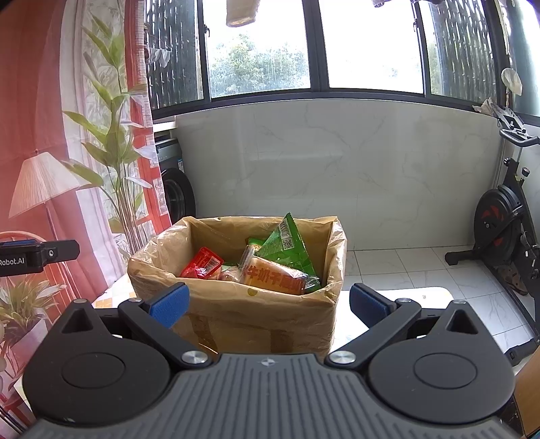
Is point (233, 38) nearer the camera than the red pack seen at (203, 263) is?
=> no
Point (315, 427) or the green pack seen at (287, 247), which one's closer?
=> point (315, 427)
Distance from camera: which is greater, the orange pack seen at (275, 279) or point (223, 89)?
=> point (223, 89)
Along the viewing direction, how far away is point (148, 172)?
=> 82.3 cm
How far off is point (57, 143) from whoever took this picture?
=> 45.4 cm
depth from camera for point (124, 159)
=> 70.9 cm
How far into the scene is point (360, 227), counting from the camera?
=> 156.0 cm
